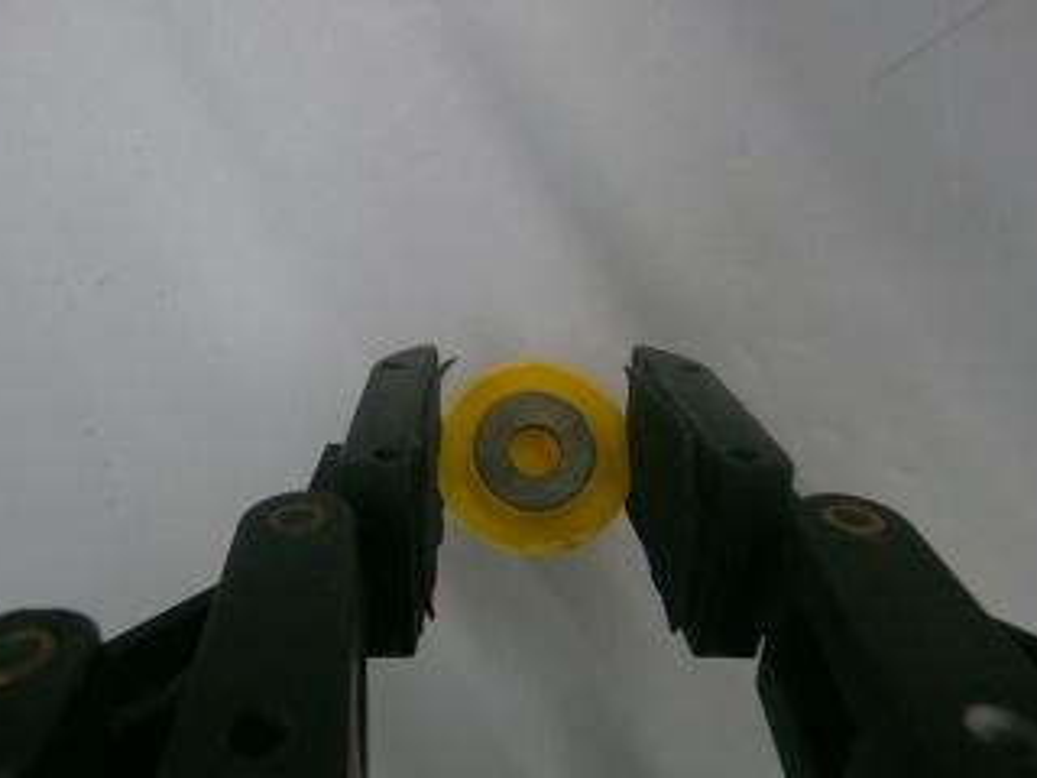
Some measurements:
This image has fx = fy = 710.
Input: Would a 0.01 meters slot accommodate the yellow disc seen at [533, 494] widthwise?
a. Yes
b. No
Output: b
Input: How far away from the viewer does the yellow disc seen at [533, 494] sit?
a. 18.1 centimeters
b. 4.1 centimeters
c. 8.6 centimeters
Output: c
